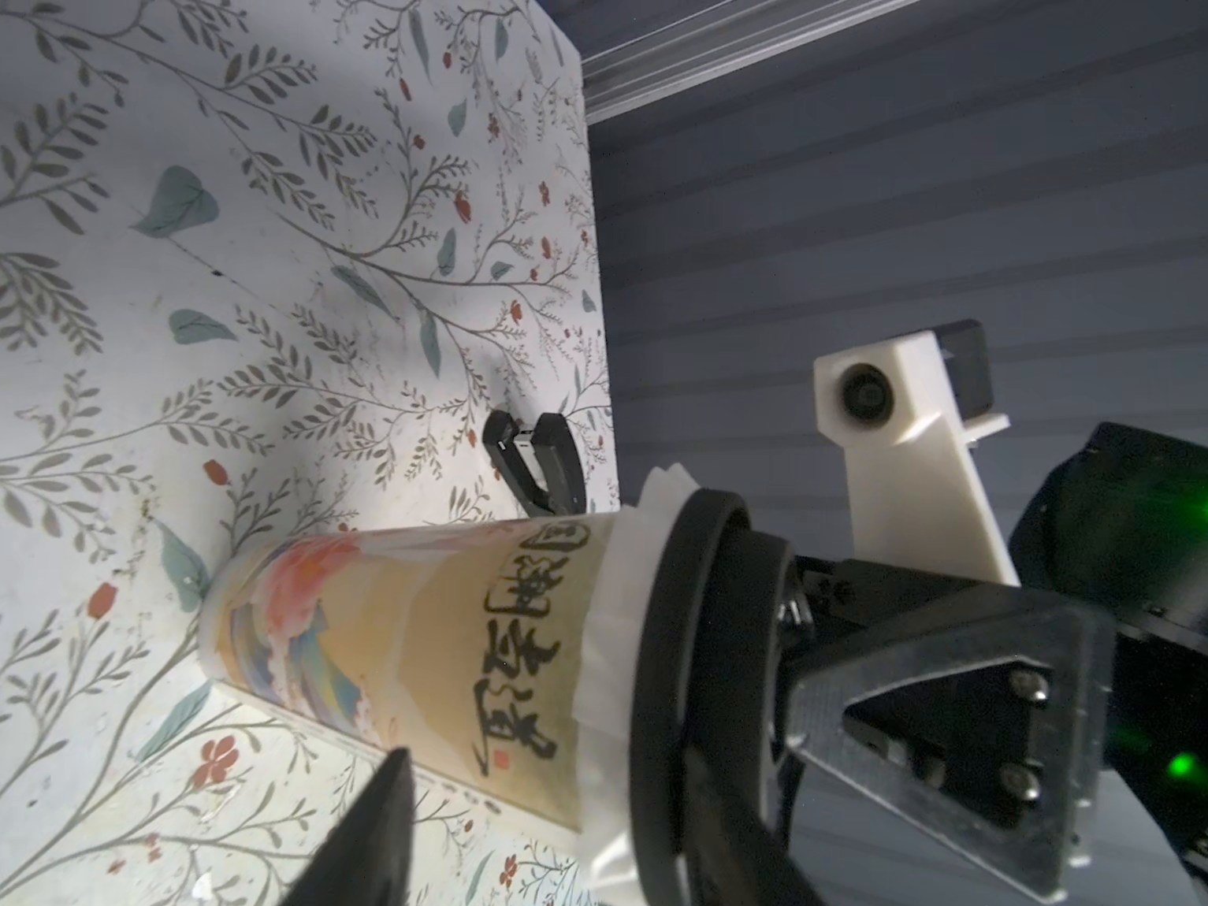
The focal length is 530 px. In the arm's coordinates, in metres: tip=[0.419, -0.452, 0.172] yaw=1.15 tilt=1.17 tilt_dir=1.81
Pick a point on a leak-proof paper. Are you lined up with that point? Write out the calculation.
Leak-proof paper: pixel (611, 655)
Spot straight below the gripper: (540, 773)
Offset right in the picture: about 0.006 m
Offset up in the picture: about 0.019 m
Picture right, in the arm's axes = (cos(yaw), sin(yaw)) = (cos(1.15), sin(1.15)) = (0.408, 0.913)
Picture up, in the arm's axes = (-sin(yaw), cos(yaw)) = (-0.913, 0.408)
Move = offset right * picture right + offset up * picture up = 0.006 * (0.408, 0.913) + 0.019 * (-0.913, 0.408) = (-0.015, 0.013) m
Goal = tip + move = (0.419, -0.452) + (-0.015, 0.013) = (0.404, -0.439) m
Distance to move = sqrt((-0.015)^2 + 0.013^2) = 0.01985 m
Lined up (within 0.02 m)? 0.01985 < 0.02, so yes
